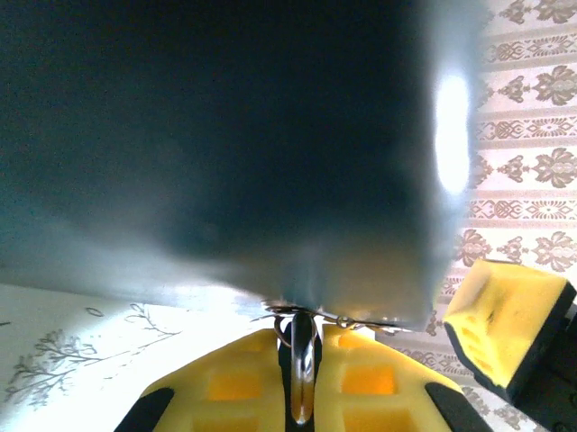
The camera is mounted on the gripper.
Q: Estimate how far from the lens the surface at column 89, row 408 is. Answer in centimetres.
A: 9.4 cm.
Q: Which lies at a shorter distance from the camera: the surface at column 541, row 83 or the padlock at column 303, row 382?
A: The padlock at column 303, row 382.
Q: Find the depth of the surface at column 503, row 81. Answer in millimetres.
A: 620 mm.
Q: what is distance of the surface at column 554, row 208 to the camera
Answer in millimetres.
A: 585 mm.
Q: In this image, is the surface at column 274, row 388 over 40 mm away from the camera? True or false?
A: True.
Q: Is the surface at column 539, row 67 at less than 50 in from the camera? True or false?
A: True.
